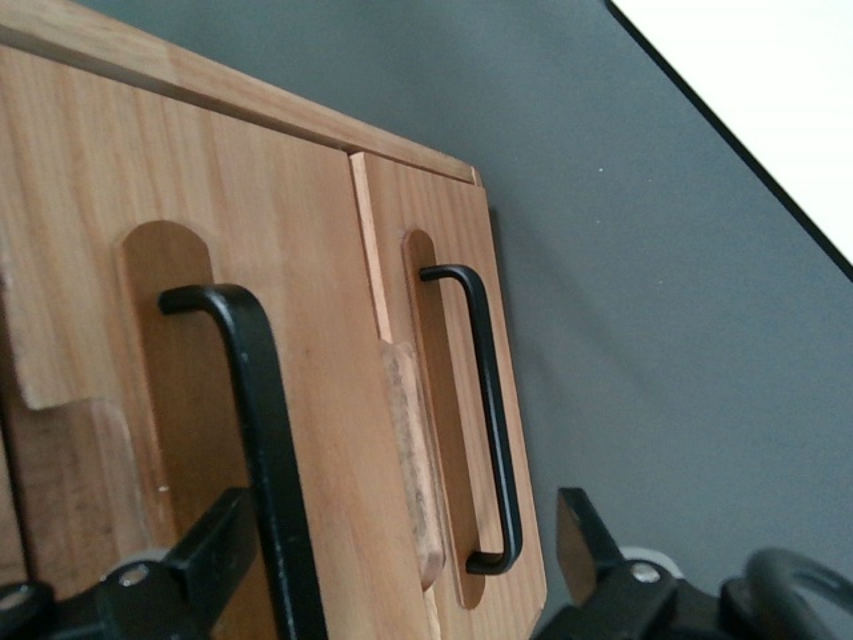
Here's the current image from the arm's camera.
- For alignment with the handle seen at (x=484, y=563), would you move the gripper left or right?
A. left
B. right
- B. right
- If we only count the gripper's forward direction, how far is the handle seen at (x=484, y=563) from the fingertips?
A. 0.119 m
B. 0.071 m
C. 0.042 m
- A. 0.119 m
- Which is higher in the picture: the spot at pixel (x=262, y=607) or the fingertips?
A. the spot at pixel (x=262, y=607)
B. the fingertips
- B. the fingertips
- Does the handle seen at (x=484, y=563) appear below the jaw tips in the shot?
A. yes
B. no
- A. yes
